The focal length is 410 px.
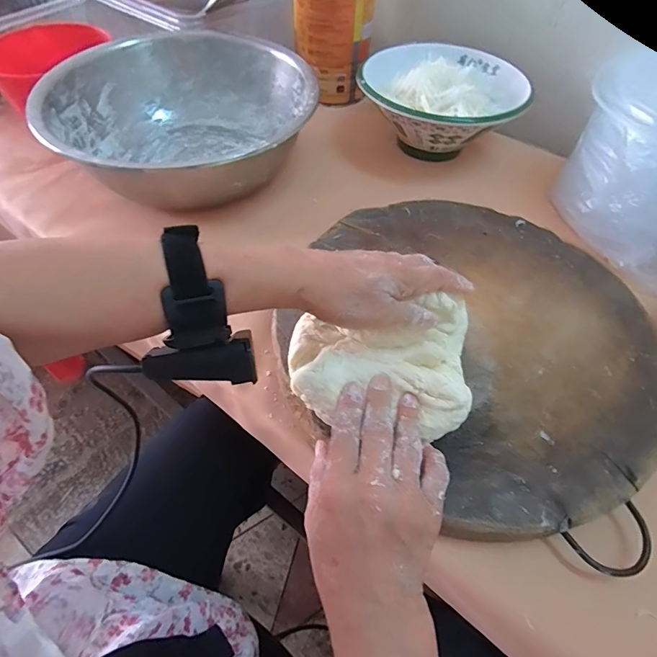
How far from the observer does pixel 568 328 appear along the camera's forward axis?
1.248ft

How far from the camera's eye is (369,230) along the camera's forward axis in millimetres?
461

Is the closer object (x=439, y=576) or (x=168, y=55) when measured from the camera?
(x=439, y=576)

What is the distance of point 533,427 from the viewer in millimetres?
328

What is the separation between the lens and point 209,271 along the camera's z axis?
0.243 metres

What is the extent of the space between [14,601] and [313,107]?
1.664ft

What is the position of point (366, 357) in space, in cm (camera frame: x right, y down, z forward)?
(3.0, 2.3, 32.1)

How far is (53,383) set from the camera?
3.723ft

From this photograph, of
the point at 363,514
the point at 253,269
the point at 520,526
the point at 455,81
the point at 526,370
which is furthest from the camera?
the point at 455,81

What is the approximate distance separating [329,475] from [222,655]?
22.4 cm

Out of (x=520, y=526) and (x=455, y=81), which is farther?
(x=455, y=81)

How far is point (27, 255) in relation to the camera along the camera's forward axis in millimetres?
208

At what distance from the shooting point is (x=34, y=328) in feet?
0.680

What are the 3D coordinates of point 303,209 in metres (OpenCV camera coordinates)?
(-0.033, -0.158, 0.537)

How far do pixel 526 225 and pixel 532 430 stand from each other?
25.4cm

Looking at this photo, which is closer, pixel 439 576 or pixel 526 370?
pixel 439 576

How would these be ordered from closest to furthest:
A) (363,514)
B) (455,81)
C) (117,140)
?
1. (363,514)
2. (455,81)
3. (117,140)

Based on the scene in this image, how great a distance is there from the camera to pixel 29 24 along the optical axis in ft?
2.086

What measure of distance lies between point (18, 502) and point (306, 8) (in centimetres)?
120.8

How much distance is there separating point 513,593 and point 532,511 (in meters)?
0.064

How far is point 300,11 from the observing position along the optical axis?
617mm

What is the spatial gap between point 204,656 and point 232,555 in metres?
0.659

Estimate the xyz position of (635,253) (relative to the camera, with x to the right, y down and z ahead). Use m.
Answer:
(0.347, -0.085, 0.459)
